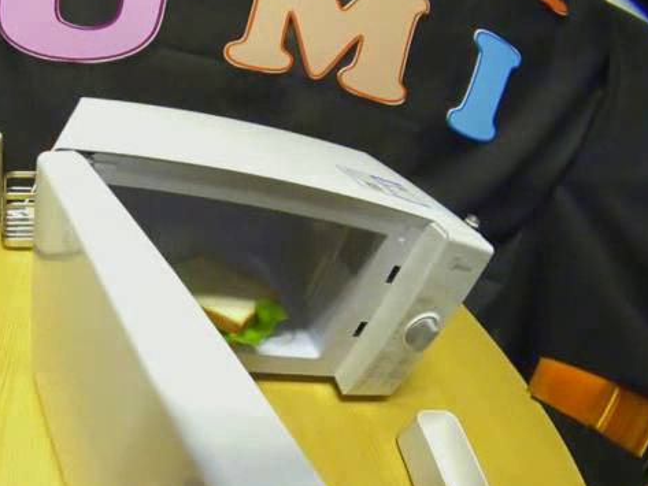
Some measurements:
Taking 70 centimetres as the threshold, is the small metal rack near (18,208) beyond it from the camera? Nope
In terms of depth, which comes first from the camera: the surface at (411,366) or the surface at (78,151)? surface at (78,151)
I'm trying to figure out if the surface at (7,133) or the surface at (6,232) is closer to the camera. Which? surface at (6,232)
